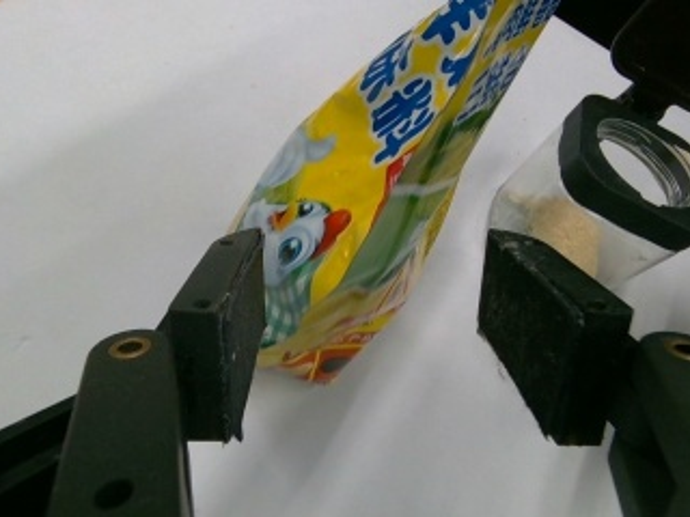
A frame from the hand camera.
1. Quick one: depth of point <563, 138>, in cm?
approx. 24 cm
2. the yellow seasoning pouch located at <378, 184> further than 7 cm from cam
yes
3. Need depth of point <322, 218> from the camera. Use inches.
approx. 5 in
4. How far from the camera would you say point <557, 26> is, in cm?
approx. 46 cm
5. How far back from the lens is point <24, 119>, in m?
approx. 0.22 m
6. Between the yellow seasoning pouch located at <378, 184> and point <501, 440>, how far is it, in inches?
approx. 6 in
